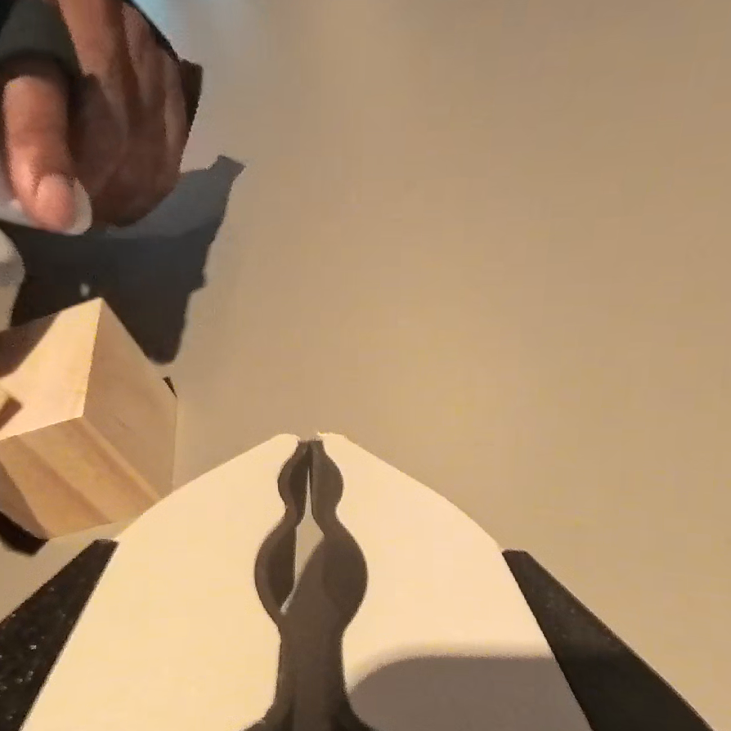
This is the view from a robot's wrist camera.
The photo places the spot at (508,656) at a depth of 7.3cm.
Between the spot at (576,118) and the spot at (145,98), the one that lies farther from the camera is the spot at (576,118).
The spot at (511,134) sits 30.1cm from the camera.
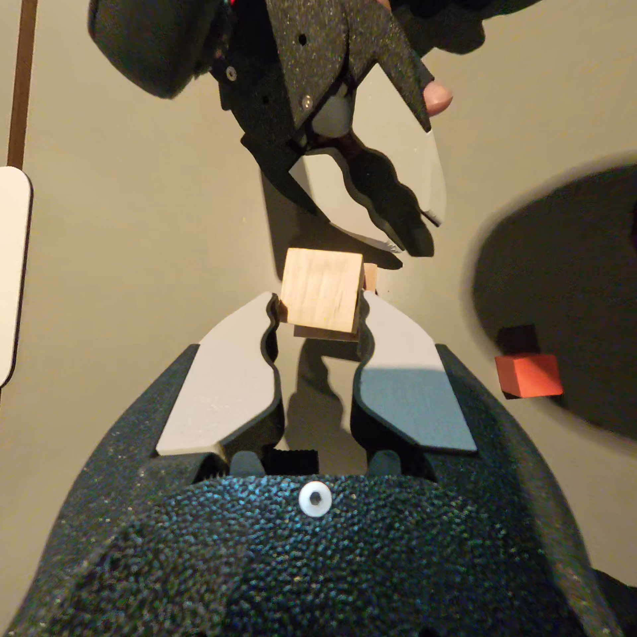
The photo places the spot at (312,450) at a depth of 21.7cm.
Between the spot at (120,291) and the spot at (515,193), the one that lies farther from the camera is the spot at (120,291).
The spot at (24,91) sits 28.0cm from the camera.
